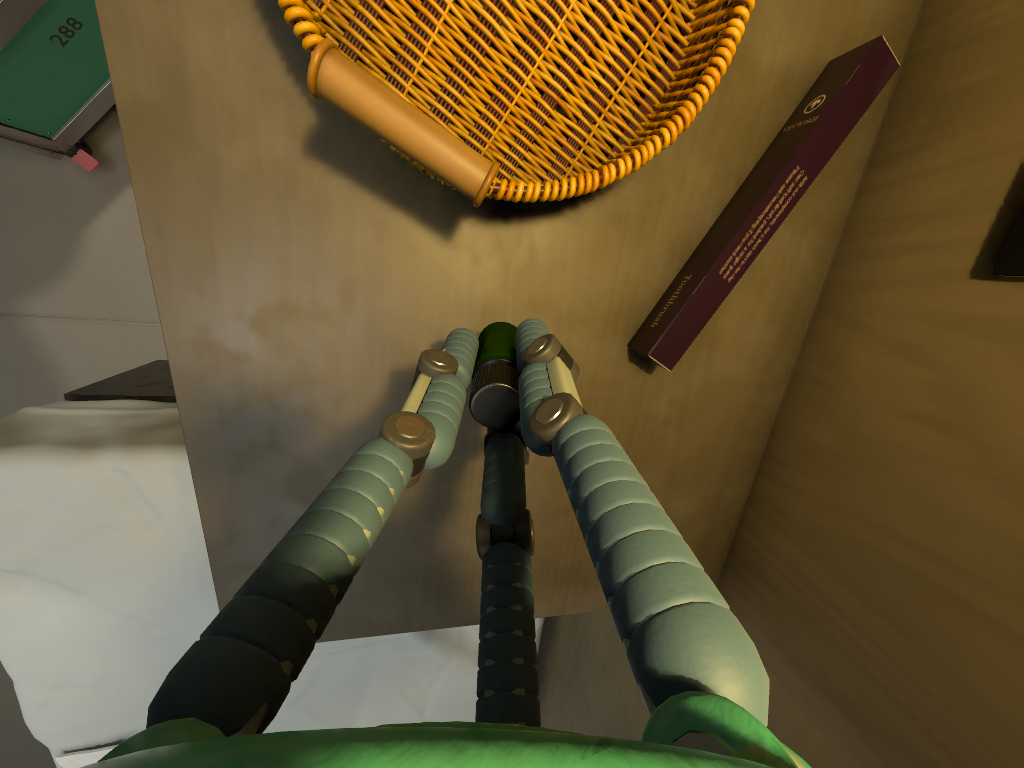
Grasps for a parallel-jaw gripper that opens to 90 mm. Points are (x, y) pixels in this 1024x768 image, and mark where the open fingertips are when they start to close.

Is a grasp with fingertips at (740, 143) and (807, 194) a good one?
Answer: Yes

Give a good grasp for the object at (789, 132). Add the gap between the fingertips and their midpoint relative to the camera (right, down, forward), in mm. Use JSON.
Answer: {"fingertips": [[727, 159], [797, 211]], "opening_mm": 62, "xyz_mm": [152, -119, 216]}

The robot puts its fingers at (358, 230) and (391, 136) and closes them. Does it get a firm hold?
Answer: No

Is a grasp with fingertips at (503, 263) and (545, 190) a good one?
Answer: No

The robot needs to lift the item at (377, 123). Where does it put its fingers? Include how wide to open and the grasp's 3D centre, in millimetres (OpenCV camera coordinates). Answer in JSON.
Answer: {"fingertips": [[394, 192], [435, 107]], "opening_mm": 37, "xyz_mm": [-41, -99, 152]}

